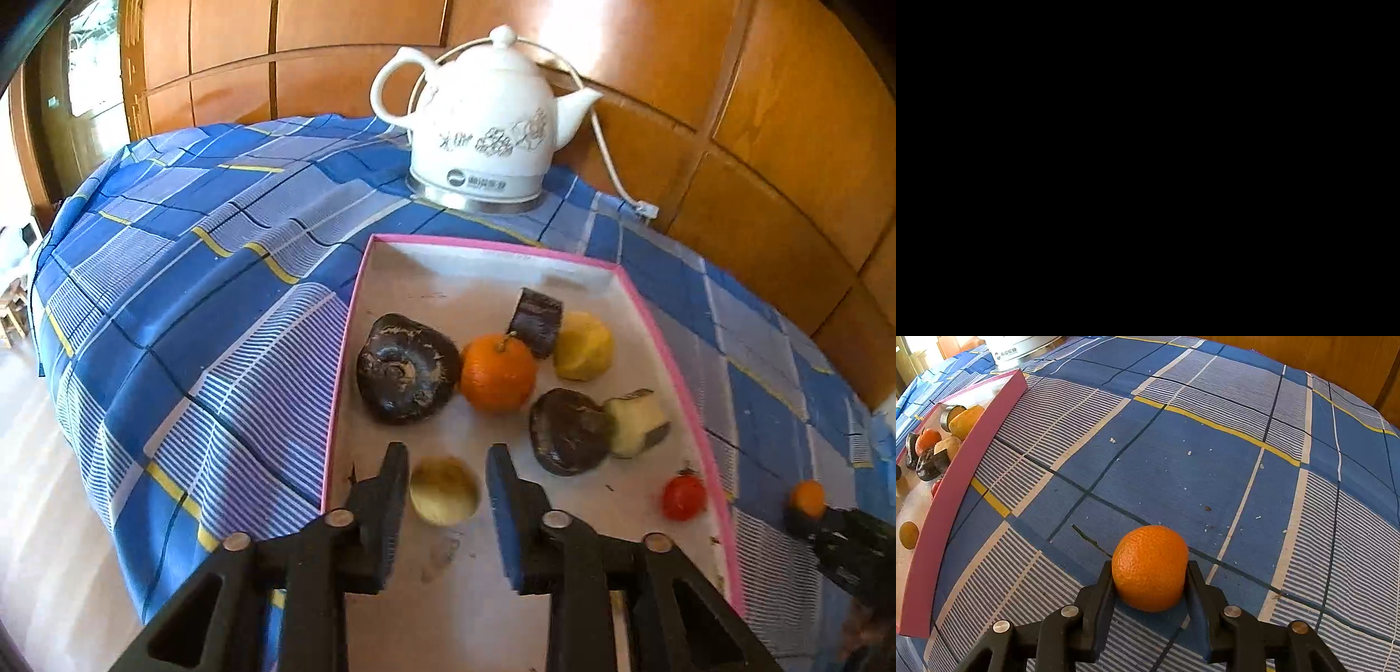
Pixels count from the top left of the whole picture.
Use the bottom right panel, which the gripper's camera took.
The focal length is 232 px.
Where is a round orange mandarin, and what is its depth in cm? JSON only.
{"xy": [1150, 567], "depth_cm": 9.5}
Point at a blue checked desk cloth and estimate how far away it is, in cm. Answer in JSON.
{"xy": [1193, 453], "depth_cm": 17.2}
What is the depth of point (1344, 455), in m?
0.167
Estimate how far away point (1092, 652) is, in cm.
6.3
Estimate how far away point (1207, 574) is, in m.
0.125
